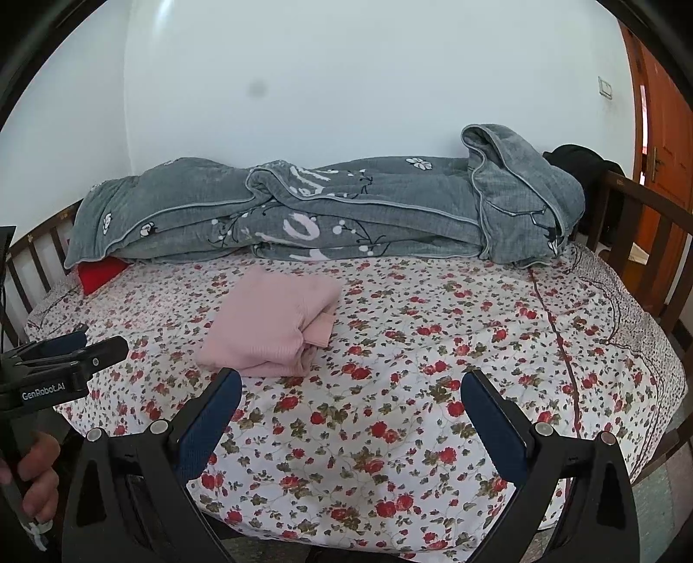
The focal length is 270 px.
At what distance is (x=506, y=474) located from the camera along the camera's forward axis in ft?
0.215

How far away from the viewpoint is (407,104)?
2.384 ft

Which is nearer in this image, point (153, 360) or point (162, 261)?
point (153, 360)

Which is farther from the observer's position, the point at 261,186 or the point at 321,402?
the point at 261,186

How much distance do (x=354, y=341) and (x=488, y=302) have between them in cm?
28.0

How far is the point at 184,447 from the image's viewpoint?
0.204ft

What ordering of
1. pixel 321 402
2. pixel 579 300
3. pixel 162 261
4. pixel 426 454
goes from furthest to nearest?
pixel 162 261
pixel 579 300
pixel 321 402
pixel 426 454

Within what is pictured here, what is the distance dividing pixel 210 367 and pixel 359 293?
317mm

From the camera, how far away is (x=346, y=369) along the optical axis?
1.179 feet

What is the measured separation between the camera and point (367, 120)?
0.772 metres

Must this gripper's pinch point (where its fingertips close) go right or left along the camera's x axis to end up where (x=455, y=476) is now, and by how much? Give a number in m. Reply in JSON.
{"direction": "right", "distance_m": 0.115}

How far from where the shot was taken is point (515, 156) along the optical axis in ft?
1.720

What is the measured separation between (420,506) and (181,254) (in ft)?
2.891

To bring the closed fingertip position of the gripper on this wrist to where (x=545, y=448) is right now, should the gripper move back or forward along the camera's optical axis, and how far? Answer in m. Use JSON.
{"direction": "back", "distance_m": 0.074}

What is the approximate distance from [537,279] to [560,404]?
392mm

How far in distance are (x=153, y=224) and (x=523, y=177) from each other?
3.380ft

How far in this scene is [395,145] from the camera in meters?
0.813

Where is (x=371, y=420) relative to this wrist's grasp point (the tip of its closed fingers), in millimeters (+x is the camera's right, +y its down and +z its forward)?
(22, 111, 160)

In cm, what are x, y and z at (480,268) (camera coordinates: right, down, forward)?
(31.2, -6.4, 59.1)

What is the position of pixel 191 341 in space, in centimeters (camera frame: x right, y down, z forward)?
(-30.0, 8.5, 43.0)

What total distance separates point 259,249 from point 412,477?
0.656 m

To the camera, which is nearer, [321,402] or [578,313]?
[321,402]

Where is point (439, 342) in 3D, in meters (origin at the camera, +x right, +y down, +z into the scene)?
(0.130, 0.070, 0.379)

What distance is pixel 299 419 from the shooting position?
0.300 meters

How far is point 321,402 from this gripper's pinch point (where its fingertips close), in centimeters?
21.3

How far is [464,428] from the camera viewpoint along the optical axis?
0.868 ft

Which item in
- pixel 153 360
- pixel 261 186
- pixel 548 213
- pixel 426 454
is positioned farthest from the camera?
pixel 261 186
